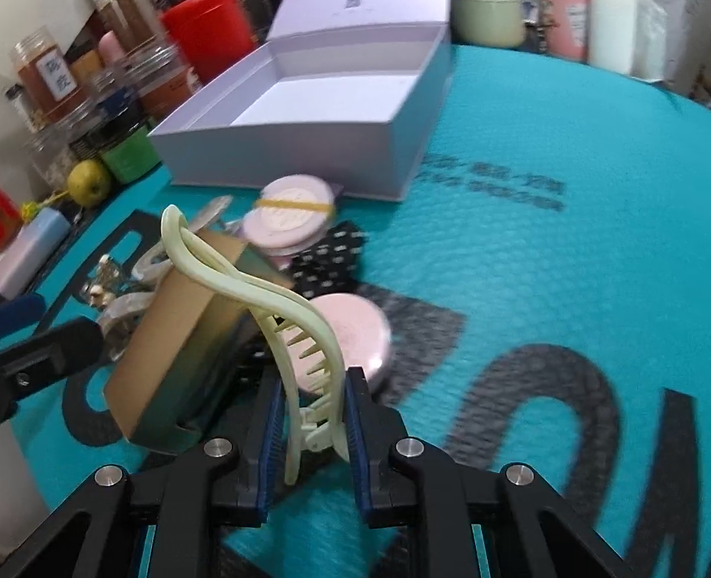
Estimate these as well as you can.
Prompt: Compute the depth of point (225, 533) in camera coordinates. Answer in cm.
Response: about 12.9 centimetres

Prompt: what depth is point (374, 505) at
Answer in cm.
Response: about 6.7 centimetres

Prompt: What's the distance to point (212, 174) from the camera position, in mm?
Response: about 275 millimetres

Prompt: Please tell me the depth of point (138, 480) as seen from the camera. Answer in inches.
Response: about 2.5 inches

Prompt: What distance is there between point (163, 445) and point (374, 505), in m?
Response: about 0.110 metres

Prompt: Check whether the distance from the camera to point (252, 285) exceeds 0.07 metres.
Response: yep

